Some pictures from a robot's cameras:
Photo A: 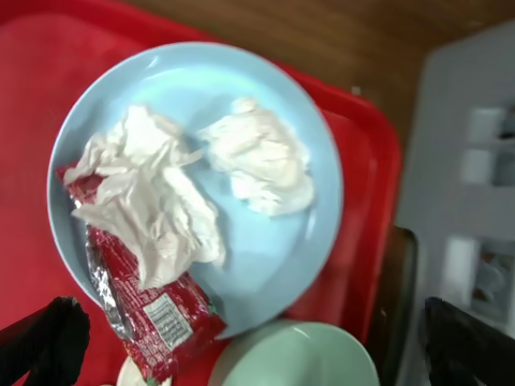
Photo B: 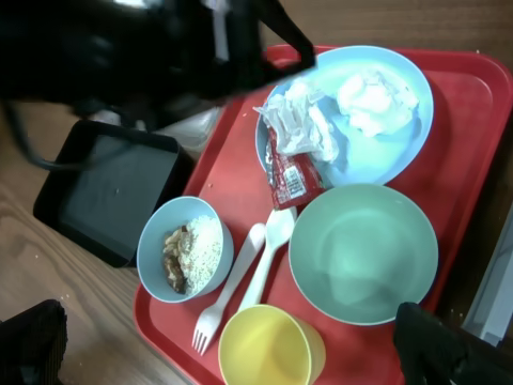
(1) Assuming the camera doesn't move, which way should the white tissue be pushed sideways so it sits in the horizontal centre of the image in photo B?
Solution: left
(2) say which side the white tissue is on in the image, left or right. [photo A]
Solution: left
